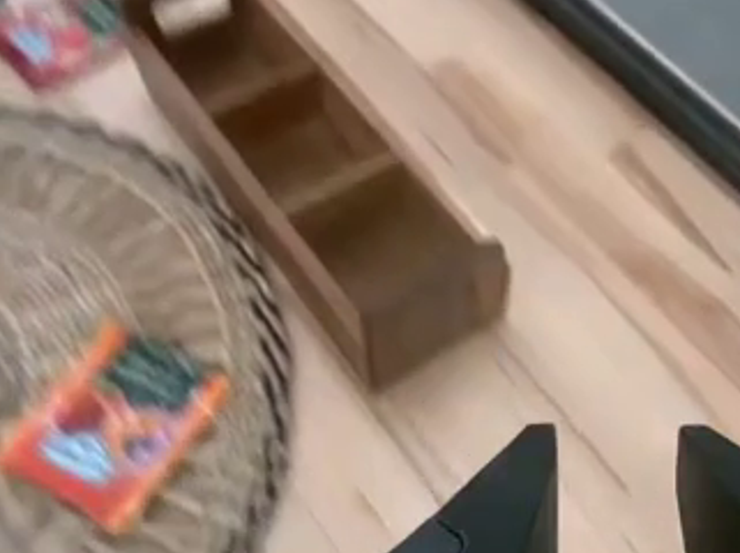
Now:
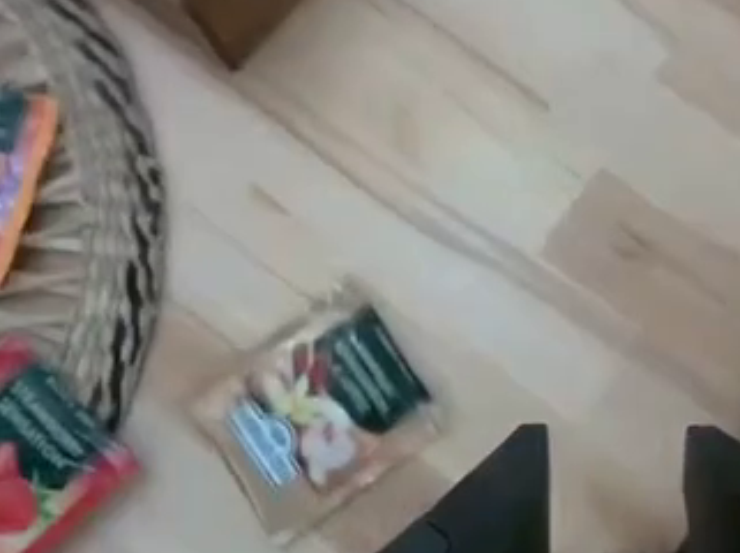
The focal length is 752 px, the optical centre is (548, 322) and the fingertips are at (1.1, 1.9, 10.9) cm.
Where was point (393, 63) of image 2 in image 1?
[504, 420]
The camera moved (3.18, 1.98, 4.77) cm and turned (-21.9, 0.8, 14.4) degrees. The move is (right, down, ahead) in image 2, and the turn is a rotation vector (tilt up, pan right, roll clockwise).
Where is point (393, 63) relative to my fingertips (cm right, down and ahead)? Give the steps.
Match in image 1: (504, 420)
Lens distortion: small
Without the rotation = (504, 420) rotated by (21.9, -0.8, -14.4) degrees = (482, 141)
Parallax in x = 482 − 393 = 89 px
Pixels from centre = 482 − 548 = -66 px
Depth = (focal length × move right − pixels from centre × move ahead) / parallax = (752 × 3.18 − (-66) × 4.77) / 89 = (2391.36 − (-314.82)) / 89 = 2706.18 / 89 = 30.4 cm
Right of the camera = (x − centre x) × depth / focal length = (393 − 548) × 30.4 / 752 = -6.3 cm
Down from the camera = (y − centre y) × depth / focal length = (63 − 322) × 30.4 / 752 = -10.5 cm
From the fingertips = (right, down, depth) − fingertips = (-6.3, -10.5, 30.4) − (1.1, 1.9, 10.9) = (-7.4, -12.4, 19.5) cm
Would closing now pinch that exact spot? no
